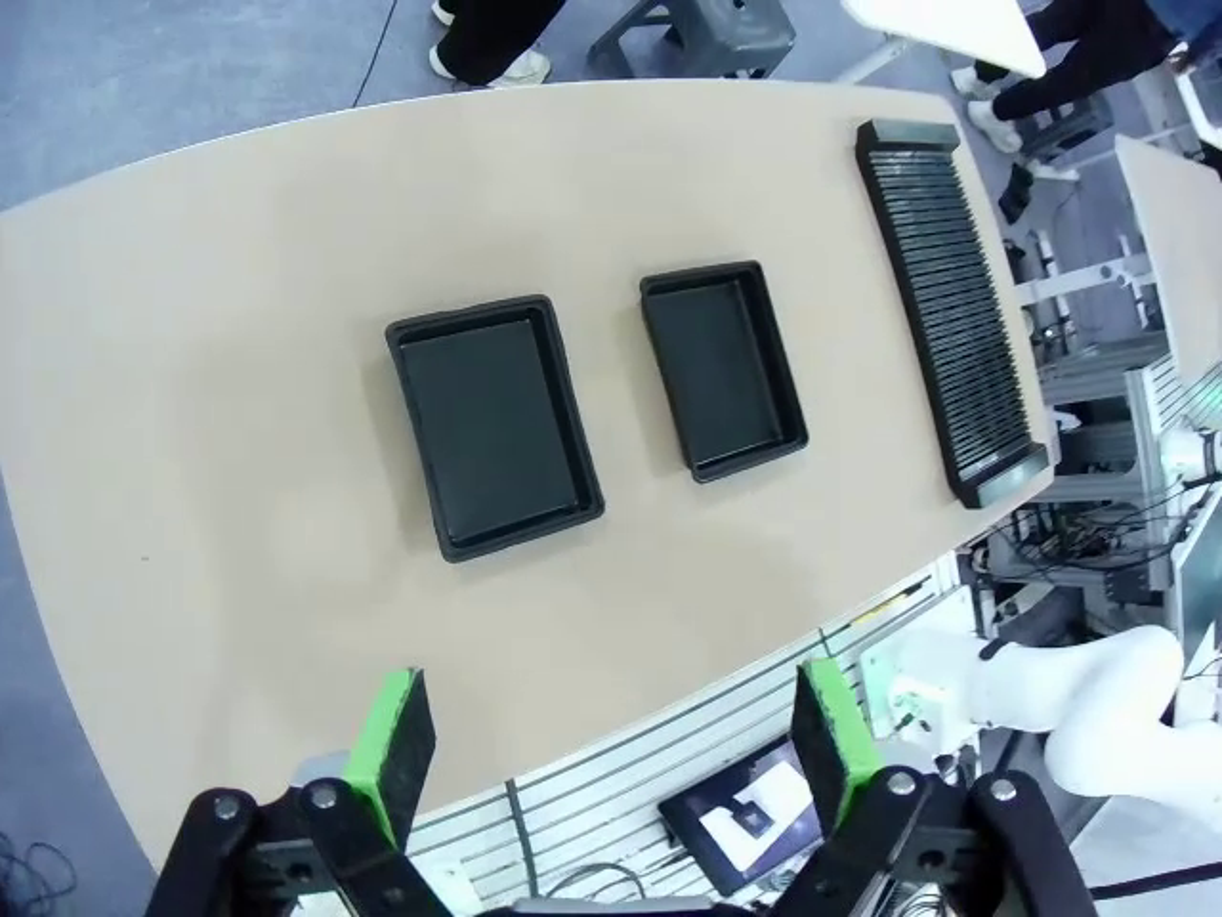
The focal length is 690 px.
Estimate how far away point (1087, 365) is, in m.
1.780
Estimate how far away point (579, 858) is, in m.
0.720
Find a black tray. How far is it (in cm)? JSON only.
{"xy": [485, 381], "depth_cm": 55.8}
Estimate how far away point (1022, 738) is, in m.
2.222
